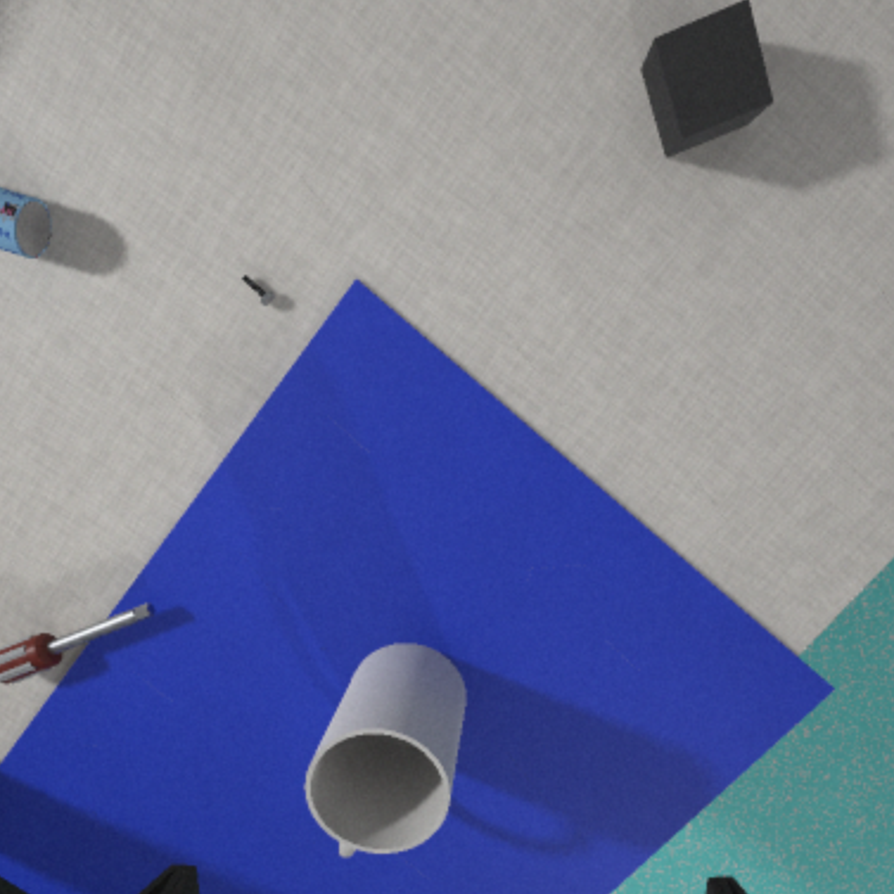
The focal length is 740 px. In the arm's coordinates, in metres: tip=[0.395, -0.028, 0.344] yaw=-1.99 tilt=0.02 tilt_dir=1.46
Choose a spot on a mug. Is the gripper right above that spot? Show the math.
Mug: pixel (387, 771)
Going straight down, the gripper lands at: (506, 491)
Gap right in the picture ≈ -0.073 m
Gap up in the picture ≈ -0.185 m
Picture right, in the arm's axes = (cos(yaw), sin(yaw)) = (cos(-1.99), sin(-1.99)) = (-0.407, -0.913)
Picture up, in the arm's axes = (-sin(yaw), cos(yaw)) = (0.913, -0.407)
Move = gap right × picture right + gap up × picture up = -0.073 × (-0.407, -0.913) + (-0.185) × (0.913, -0.407) = (-0.139, 0.142) m
Goal = tip + move = (0.395, -0.028) + (-0.139, 0.142) = (0.256, 0.114) m
Length of the move = √((-0.139)² + 0.142²) = 0.199 m
Lined up (within 0.02 m)? 0.199 ≥ 0.02, so no
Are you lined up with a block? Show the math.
Block: pixel (707, 79)
Going straight down, the gripper lands at: (506, 491)
Gap right in the picture ≈ 0.095 m
Gap up in the picture ≈ 0.221 m
Picture right, in the arm's axes = (cos(yaw), sin(yaw)) = (cos(-1.99), sin(-1.99)) = (-0.407, -0.913)
Picture up, in the arm's axes = (-sin(yaw), cos(yaw)) = (0.913, -0.407)
Move = gap right × picture right + gap up × picture up = 0.095 × (-0.407, -0.913) + 0.221 × (0.913, -0.407) = (0.163, -0.177) m
Goal = tip + move = (0.395, -0.028) + (0.163, -0.177) = (0.558, -0.205) m
Length of the move = √(0.163² + (-0.177)²) = 0.241 m
Lined up (within 0.02 m)? 0.241 ≥ 0.02, so no
